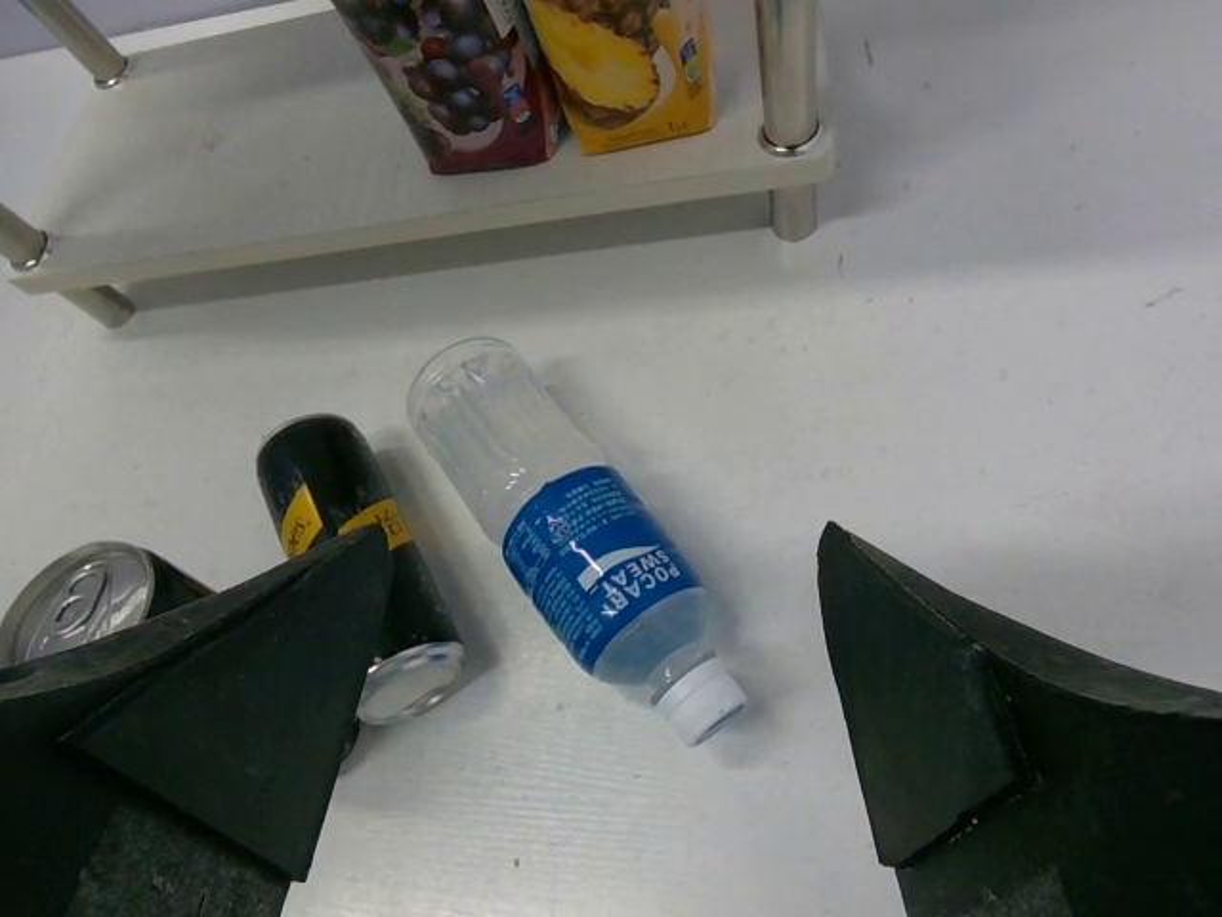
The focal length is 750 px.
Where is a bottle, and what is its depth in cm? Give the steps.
Position in the image: (613, 587)
Edge pixels: (521, 585), (637, 498)
Size in the image = √((637 − 521)² + (585 − 498)²) = 145 px
Real size ≈ 6.1 cm
Depth = focal length × real size ÷ size in the image = 750 × 6.1 ÷ 145 = 31.6 cm
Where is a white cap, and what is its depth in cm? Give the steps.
Position in the image: (707, 698)
Edge pixels: (672, 727), (730, 678)
Size in the image = √((730 − 672)² + (727 − 678)²) = 76 px
Real size ≈ 2.9 cm
Depth = focal length × real size ÷ size in the image = 750 × 2.9 ÷ 76 = 28.6 cm
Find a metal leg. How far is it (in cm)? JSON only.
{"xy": [787, 142], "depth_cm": 35.3}
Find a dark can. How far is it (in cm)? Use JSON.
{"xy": [325, 486], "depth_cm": 34.9}
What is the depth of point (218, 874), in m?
0.090
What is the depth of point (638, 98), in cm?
34.7
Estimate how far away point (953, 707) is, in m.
0.087
